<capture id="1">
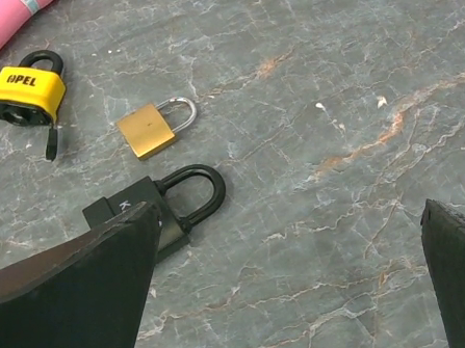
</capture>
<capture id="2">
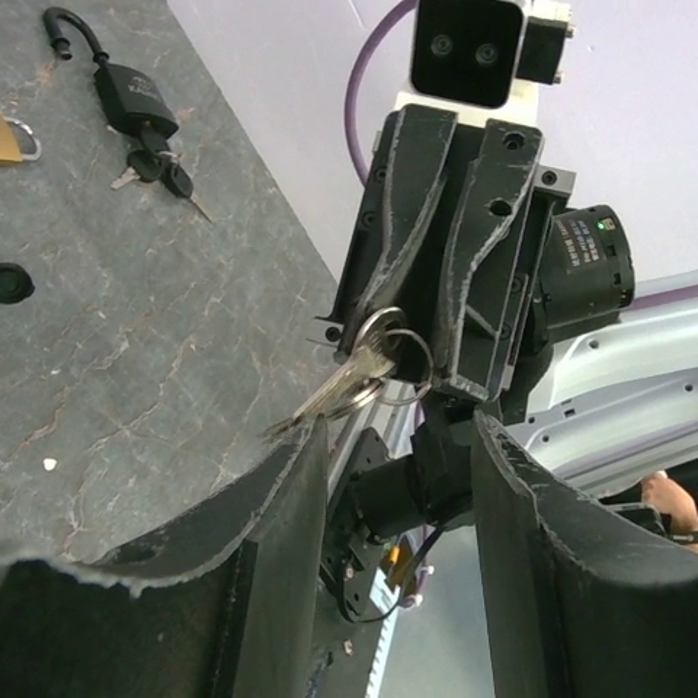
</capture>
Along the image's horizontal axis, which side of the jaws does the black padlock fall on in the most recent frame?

left

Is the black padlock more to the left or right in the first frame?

left

